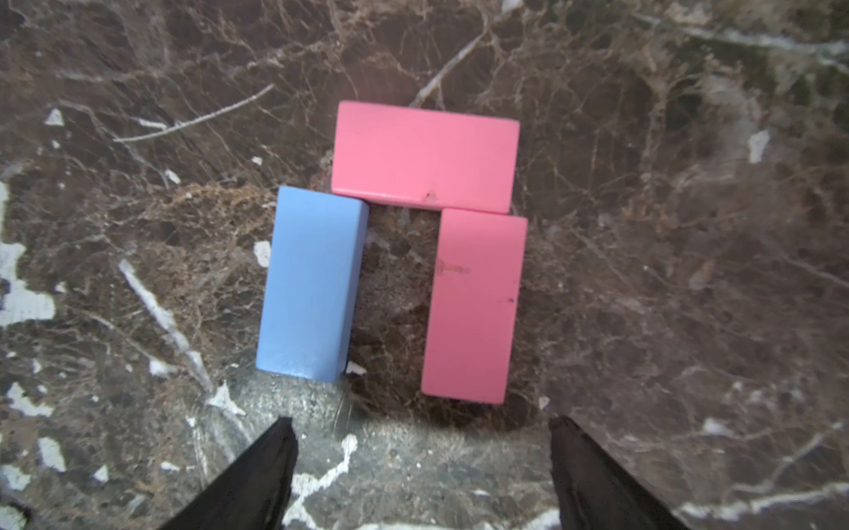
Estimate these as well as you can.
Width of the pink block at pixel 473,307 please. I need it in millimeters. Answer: Just about 29 millimeters.
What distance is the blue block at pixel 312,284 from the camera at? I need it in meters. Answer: 0.10 meters from the camera.
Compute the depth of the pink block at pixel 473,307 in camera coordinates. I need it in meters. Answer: 0.10 meters or so.
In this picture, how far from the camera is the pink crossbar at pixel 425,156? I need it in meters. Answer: Maybe 0.10 meters.
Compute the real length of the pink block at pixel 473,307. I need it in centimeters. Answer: 6 centimeters, roughly.
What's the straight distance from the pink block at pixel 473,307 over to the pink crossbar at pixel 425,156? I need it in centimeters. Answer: Looks like 5 centimeters.
